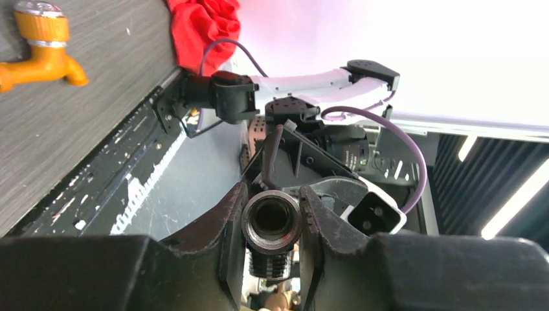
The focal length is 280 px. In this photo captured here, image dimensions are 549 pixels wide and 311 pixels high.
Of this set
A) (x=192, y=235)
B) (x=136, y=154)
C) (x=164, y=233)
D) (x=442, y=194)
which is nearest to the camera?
(x=192, y=235)

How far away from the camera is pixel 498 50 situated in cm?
64.8

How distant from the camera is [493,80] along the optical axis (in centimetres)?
69.9

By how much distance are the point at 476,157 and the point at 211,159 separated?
12.759 feet

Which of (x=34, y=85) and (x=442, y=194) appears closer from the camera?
(x=34, y=85)

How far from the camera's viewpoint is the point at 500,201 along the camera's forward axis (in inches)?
116.24

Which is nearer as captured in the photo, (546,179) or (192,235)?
(192,235)

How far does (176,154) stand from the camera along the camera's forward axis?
0.559 m

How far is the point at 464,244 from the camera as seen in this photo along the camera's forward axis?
0.034 meters

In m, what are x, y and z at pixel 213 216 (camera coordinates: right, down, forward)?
(-0.021, 0.021, 0.097)

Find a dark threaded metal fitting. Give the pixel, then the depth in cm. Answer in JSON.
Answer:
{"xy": [270, 220], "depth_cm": 12.4}

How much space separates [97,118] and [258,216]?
33.5 centimetres

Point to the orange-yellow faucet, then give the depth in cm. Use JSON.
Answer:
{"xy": [40, 55], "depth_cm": 26.5}

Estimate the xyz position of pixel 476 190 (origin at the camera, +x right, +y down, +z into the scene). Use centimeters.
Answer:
(248.8, 41.1, 340.2)

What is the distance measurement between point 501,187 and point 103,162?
12.302 ft

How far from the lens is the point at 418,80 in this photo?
0.741 meters

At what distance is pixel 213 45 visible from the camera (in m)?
0.543

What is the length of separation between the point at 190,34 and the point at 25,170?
0.346m

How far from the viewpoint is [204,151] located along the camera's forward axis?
683 millimetres
